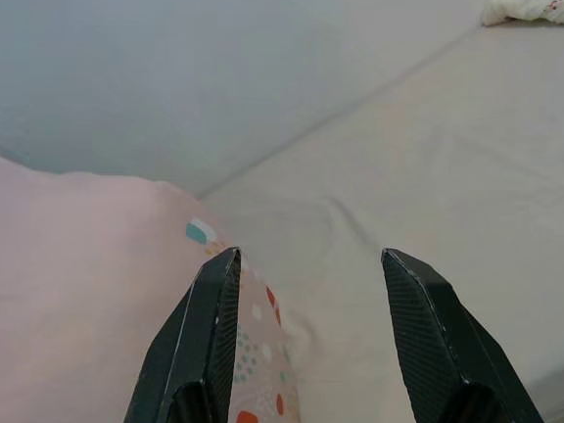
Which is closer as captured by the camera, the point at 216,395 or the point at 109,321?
the point at 216,395

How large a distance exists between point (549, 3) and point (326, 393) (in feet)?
3.09

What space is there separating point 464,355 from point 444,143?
78.5cm

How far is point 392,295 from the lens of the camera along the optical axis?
111 millimetres

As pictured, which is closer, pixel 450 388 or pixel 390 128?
pixel 450 388

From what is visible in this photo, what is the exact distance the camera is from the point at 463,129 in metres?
0.79

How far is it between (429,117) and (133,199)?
71.8 cm

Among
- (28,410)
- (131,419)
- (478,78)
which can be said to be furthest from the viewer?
(478,78)

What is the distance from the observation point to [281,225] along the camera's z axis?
2.770 ft

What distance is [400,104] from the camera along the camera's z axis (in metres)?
0.94

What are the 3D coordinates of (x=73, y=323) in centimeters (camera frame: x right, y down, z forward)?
(-11.9, 6.4, 22.5)

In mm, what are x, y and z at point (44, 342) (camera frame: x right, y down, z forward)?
(-130, 71, 214)

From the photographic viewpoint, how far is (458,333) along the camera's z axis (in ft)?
0.25

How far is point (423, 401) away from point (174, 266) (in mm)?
238

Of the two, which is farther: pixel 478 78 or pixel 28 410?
pixel 478 78

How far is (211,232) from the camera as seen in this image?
402 mm

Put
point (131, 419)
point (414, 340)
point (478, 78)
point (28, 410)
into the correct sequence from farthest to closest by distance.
point (478, 78)
point (28, 410)
point (414, 340)
point (131, 419)

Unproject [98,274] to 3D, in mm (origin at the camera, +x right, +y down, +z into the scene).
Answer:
(-118, 40, 251)

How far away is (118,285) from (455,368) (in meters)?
0.23

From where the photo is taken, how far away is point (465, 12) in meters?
1.01

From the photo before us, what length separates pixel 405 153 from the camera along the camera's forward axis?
2.653ft

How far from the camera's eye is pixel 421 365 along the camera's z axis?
0.277 feet

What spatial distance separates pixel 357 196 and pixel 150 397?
2.416ft
